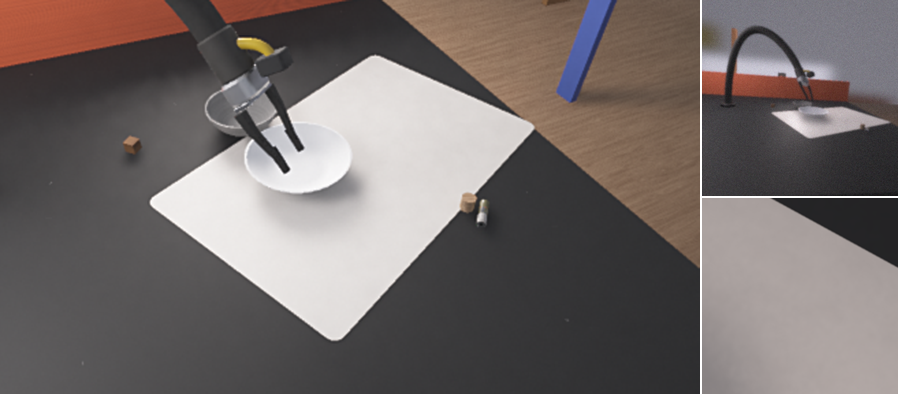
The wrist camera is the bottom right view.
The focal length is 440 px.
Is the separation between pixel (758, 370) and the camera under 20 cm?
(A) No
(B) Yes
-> (A) No
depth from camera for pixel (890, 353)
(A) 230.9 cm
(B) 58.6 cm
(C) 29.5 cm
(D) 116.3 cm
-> (C) 29.5 cm
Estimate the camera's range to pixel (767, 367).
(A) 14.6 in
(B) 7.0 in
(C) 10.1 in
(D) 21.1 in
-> (C) 10.1 in
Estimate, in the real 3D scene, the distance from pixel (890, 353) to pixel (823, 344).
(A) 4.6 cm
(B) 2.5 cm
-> (A) 4.6 cm
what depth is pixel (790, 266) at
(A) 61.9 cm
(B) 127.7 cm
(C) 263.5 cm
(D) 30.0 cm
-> (D) 30.0 cm
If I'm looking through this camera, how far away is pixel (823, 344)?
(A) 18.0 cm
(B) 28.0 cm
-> (B) 28.0 cm
